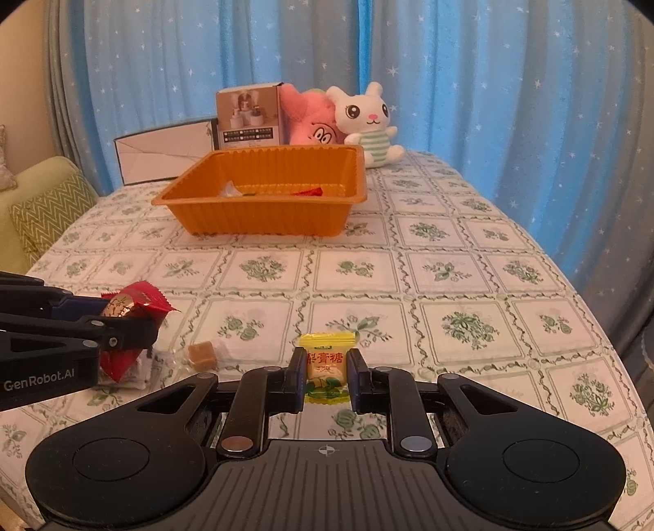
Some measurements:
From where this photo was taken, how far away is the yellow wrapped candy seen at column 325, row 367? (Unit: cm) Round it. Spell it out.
Fourteen centimetres.

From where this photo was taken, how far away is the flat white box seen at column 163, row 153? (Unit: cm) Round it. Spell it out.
Fifty-eight centimetres.

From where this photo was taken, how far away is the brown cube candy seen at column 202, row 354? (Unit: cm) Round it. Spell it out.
Twenty-two centimetres.

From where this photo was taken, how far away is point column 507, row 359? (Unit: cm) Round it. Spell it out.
Twenty-two centimetres.

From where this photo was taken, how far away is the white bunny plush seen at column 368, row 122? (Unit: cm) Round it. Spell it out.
Fifty-four centimetres.

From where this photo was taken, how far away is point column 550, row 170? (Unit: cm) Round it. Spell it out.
Sixty-four centimetres.

